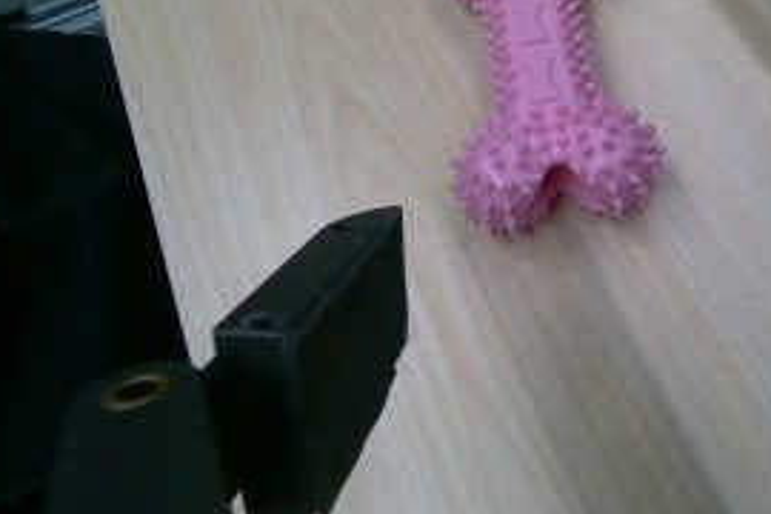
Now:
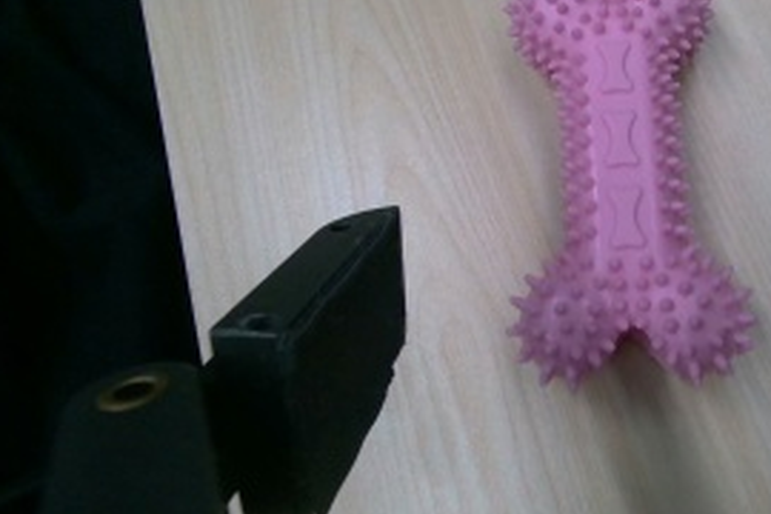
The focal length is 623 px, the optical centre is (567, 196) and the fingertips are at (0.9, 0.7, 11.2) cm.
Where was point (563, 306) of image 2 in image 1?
[494, 149]
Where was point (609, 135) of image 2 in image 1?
[521, 21]
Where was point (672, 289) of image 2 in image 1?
[585, 125]
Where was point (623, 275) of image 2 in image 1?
[543, 121]
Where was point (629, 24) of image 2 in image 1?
out of view
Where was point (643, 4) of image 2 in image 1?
out of view
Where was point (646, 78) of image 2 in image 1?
out of view
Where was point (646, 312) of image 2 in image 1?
[566, 147]
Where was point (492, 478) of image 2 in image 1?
[450, 336]
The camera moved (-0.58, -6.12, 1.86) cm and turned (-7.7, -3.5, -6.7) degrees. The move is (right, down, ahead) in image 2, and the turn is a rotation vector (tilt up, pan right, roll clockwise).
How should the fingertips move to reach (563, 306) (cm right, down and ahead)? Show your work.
In image 1: (494, 149)
Lens distortion: small
Corrected for the turn = (494, 149) rotated by (7.7, 3.5, 6.7) degrees = (542, 58)
Parallax in y = 58 − 306 = -248 px
Pixels from centre = 58 − 196 = -138 px
Depth = (focal length × move down − pixels from centre × move ahead) / parallax = (623 × (-6.12) − (-138) × 1.86) / (-248) = (-3812.76 − (-256.68)) / (-248) = -3556.08 / (-248) = 14.3 cm
Right of the camera = (x − centre x) × depth / focal length = (563 − 567) × 14.3 / 623 = -0.1 cm
Down from the camera = (y − centre y) × depth / focal length = (306 − 196) × 14.3 / 623 = 2.5 cm
Offset = (right, down, depth) − fingertips = (-0.1, 2.5, 14.3) − (0.9, 0.7, 11.2) = (-1.0, 1.8, 3.1) cm
Is that point where the fingertips would close? no
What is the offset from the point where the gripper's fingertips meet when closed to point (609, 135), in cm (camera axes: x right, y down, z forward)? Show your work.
In image 1: (521, 21)
Lens distortion: small
Corrected for the turn = (521, 21) rotated by (7.7, 3.5, 6.7) degrees = (585, -75)
Parallax in y = -75 − 135 = -210 px
Pixels from centre = -75 − 196 = -271 px
Depth = (focal length × move down − pixels from centre × move ahead) / parallax = (623 × (-6.12) − (-271) × 1.86) / (-210) = (-3812.76 − (-504.06)) / (-210) = -3308.7 / (-210) = 15.8 cm
Right of the camera = (x − centre x) × depth / focal length = (609 − 567) × 15.8 / 623 = 1.1 cm
Down from the camera = (y − centre y) × depth / focal length = (135 − 196) × 15.8 / 623 = -1.5 cm
Offset = (right, down, depth) − fingertips = (1.1, -1.5, 15.8) − (0.9, 0.7, 11.2) = (0.2, -2.2, 4.6) cm
Is that point where the fingertips would close? no
